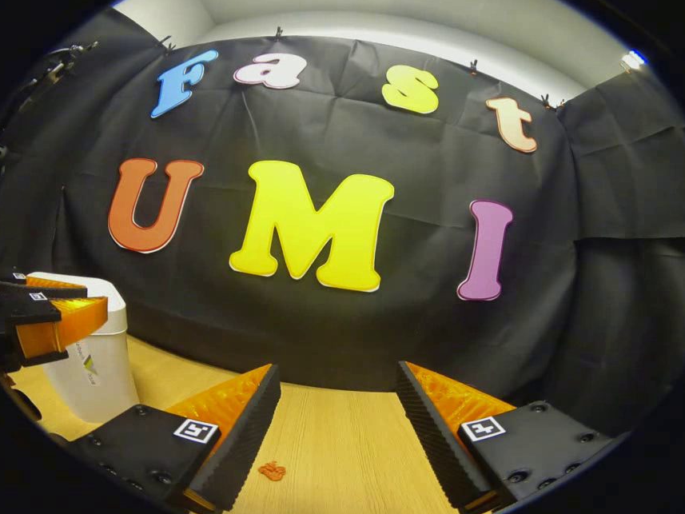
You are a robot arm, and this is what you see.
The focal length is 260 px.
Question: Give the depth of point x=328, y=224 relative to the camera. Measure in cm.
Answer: Point x=328, y=224 sits 58.5 cm from the camera.

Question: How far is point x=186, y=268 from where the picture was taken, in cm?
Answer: The estimated depth of point x=186, y=268 from the camera is 55.2 cm.

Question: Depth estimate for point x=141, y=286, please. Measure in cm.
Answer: The z-distance from the camera to point x=141, y=286 is 54.2 cm.

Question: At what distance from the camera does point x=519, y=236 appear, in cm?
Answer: By my estimate, point x=519, y=236 is 62.0 cm from the camera.

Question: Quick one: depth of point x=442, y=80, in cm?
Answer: The range from the camera to point x=442, y=80 is 61.2 cm.

